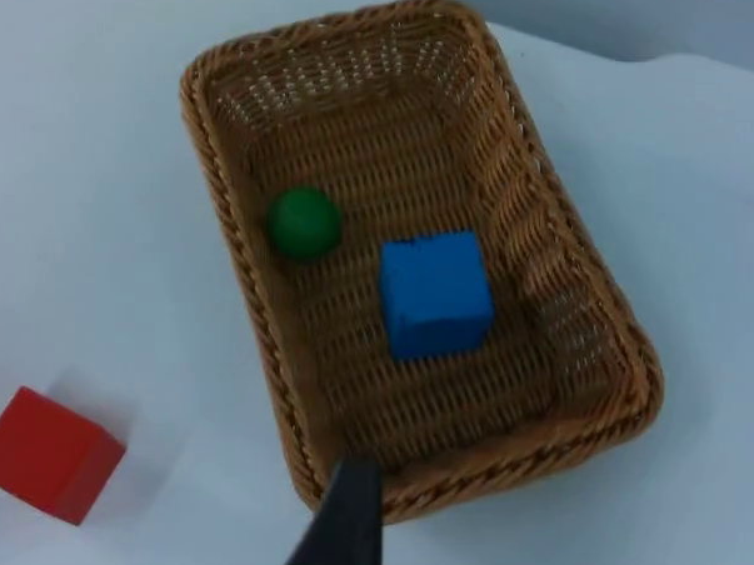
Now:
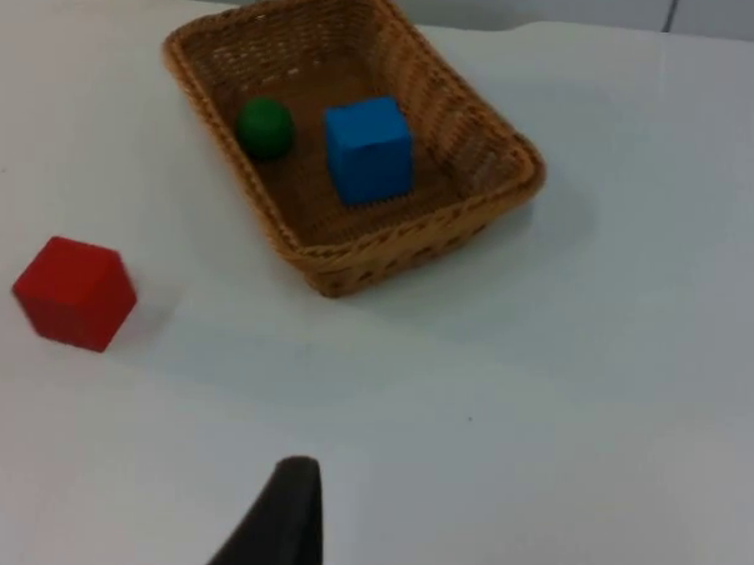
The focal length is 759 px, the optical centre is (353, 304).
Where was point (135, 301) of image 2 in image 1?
[122, 453]
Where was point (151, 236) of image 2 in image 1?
[149, 348]
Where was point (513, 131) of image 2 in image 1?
[627, 316]
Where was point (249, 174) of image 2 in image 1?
[273, 344]
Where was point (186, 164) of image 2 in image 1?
[202, 232]
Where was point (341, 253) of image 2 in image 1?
[378, 509]
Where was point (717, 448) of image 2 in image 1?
out of view
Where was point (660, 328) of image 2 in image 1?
out of view
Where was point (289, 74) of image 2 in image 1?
[347, 105]
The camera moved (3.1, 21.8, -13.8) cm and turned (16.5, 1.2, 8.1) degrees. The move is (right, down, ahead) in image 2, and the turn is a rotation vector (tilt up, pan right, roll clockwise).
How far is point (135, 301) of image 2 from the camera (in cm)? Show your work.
In image 1: (122, 453)
Lens distortion: small
Without the rotation = (122, 453) rotated by (-16.5, -1.2, -8.1) degrees = (120, 740)
Shift in y = 740 − 301 = 439 px
Pixels from centre = 740 − 304 = 436 px
Depth = (focal length × move down − pixels from centre × move ahead) / shift = (759 × 21.8 − 436 × (-13.8)) / 439 = (16546.2 − (-6016.8)) / 439 = 22563 / 439 = 51.4 cm
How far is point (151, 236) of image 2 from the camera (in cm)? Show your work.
In image 1: (149, 348)
Lens distortion: small
Without the rotation = (149, 348) rotated by (-16.5, -1.2, -8.1) degrees = (143, 610)
Shift in y = 610 − 236 = 374 px
Pixels from centre = 610 − 304 = 306 px
Depth = (focal length × move down − pixels from centre × move ahead) / shift = (759 × 21.8 − 306 × (-13.8)) / 374 = (16546.2 − (-4222.8)) / 374 = 20769 / 374 = 55.5 cm
